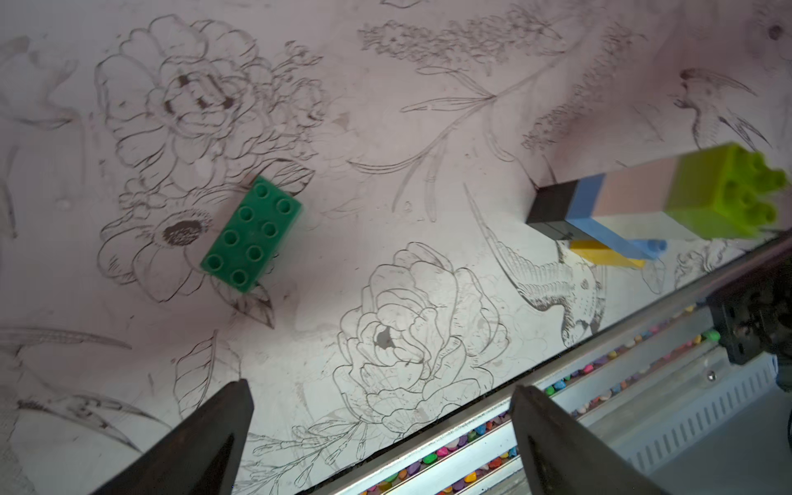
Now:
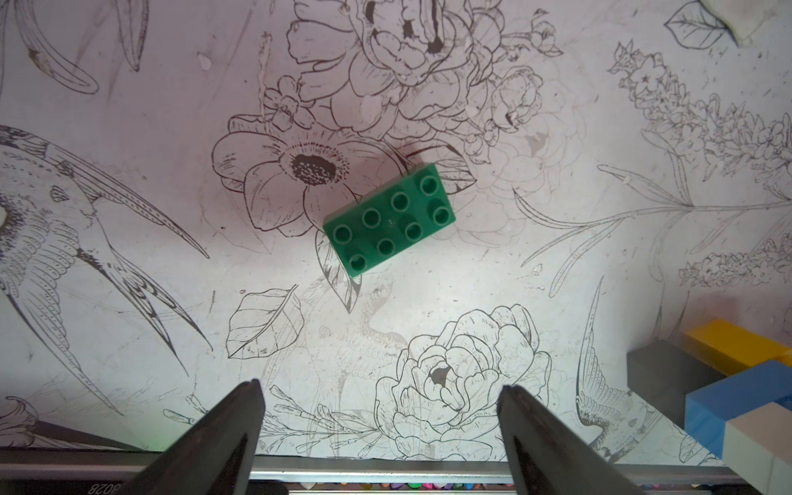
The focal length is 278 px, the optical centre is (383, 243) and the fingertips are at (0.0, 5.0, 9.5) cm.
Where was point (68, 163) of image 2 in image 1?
out of view
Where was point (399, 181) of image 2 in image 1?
[242, 201]
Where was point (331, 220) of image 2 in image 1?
[204, 258]
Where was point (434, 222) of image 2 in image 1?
[282, 213]
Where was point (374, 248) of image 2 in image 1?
[246, 259]
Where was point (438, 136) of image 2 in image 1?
[266, 157]
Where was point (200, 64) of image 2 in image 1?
[61, 207]
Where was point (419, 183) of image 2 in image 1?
[254, 193]
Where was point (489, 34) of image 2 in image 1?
[262, 74]
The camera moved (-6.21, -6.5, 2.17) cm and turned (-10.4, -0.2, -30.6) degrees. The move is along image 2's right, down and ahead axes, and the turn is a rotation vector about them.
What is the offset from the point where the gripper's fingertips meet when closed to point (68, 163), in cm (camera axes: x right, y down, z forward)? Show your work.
Same point in image 1: out of view, so can't triangulate
Depth by eye ≈ 13.3 cm
Right of the camera ≈ -15.1 cm
Down from the camera ≈ -3.6 cm
Offset = (right, down, depth) − fingertips = (-15.1, -3.6, 13.3) − (0.0, 5.0, 9.5) = (-15.1, -8.6, 3.8) cm
Would the fingertips close on that exact spot? no
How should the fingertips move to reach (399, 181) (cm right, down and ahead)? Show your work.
Same point in image 1: (242, 201)
Lens distortion: small
Corrected for the turn = (242, 201) rotated by (10.4, 0.2, 30.6) degrees = (291, 78)
Parallax in x = 291 − 399 = -108 px
Pixels from centre = 291 − 383 = -92 px
Depth = (focal length × move right − pixels from centre × move ahead) / parallax = (278 × (-6.21) − (-92) × 2.17) / (-108) = (-1726.38 − (-199.64)) / (-108) = -1526.74 / (-108) = 14.1 cm
Right of the camera ≈ 0.8 cm
Down from the camera ≈ -3.0 cm
Offset = (right, down, depth) − fingertips = (0.8, -3.0, 14.1) − (0.0, 5.0, 9.5) = (0.8, -8.0, 4.6) cm
Would the fingertips close on that exact spot? no
